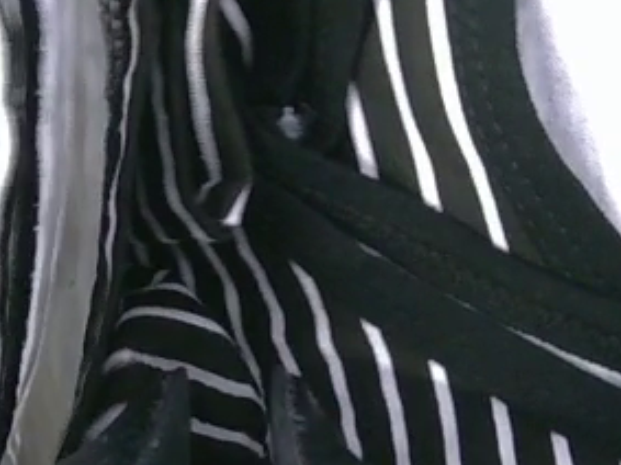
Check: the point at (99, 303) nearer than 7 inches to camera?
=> Yes
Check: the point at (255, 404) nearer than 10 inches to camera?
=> Yes
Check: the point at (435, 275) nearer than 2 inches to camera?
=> No
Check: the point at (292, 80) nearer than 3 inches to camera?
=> No
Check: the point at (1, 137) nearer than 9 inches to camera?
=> Yes
